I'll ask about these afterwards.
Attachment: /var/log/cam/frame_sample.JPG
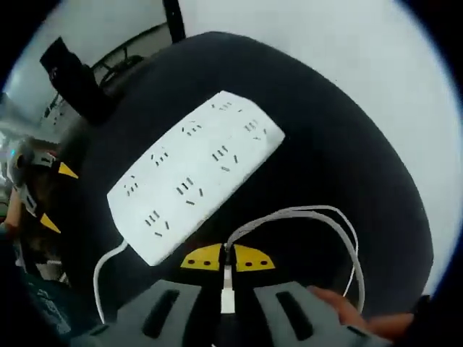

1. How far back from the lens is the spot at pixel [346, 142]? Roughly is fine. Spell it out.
eighteen centimetres
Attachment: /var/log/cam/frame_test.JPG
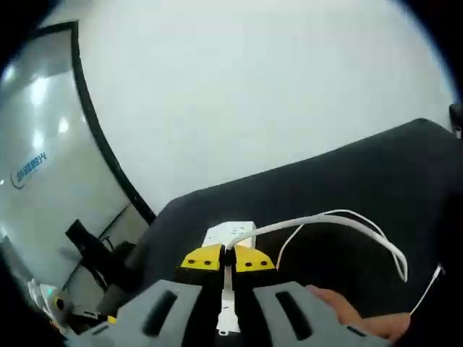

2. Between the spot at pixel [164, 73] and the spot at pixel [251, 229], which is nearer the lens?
the spot at pixel [251, 229]
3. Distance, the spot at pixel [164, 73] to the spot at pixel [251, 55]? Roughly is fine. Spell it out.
twenty-seven centimetres
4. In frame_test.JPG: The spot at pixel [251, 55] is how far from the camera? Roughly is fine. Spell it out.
thirty-one centimetres
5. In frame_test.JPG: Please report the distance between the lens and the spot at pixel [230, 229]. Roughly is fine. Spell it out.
twenty-seven centimetres
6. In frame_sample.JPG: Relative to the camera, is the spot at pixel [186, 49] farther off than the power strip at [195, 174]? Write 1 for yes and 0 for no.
1
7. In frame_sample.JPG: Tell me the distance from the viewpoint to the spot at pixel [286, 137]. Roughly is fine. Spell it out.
eighteen centimetres
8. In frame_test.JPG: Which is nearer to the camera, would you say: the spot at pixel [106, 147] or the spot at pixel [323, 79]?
the spot at pixel [323, 79]
